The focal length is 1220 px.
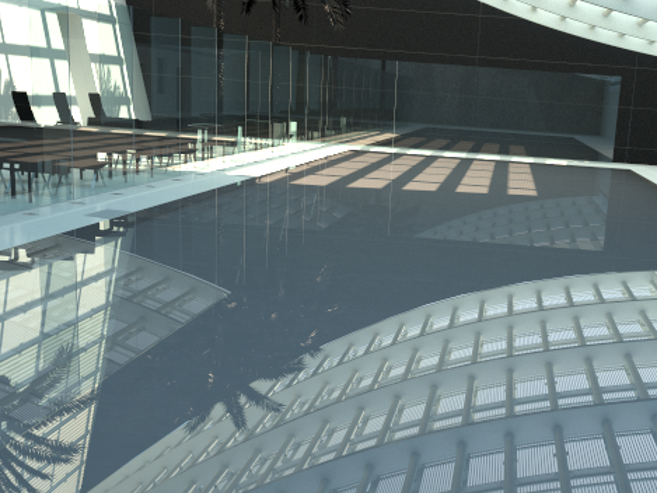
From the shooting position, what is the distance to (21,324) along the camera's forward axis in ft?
29.2

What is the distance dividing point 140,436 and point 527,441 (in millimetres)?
1991

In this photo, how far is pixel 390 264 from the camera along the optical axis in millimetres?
13163

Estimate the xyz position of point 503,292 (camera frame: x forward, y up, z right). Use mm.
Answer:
(11611, -413, 1647)

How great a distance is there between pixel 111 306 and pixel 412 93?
31.5m

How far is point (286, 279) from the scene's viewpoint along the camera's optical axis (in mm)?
11677

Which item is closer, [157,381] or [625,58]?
[157,381]

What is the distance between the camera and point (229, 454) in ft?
19.3

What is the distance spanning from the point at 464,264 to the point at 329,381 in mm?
6171

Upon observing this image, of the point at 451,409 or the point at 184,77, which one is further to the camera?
the point at 184,77

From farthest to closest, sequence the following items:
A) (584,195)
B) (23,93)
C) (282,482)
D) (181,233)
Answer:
1. (584,195)
2. (23,93)
3. (181,233)
4. (282,482)

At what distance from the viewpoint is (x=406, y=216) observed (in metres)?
18.6

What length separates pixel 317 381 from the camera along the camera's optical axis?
24.7 ft

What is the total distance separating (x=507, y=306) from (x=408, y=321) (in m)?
1.39

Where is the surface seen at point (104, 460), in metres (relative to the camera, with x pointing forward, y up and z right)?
(5.73, -0.99, -1.04)

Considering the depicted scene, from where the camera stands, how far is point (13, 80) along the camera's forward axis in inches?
611

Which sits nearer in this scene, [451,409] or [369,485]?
[369,485]

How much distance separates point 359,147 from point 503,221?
71.9ft

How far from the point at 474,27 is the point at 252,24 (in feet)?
23.5

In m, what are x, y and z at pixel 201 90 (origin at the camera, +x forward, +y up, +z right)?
(24.55, 2.83, -2.35)

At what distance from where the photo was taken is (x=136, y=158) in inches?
807

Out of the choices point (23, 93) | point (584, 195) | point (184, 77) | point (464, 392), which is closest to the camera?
point (464, 392)

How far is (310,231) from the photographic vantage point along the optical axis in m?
15.8
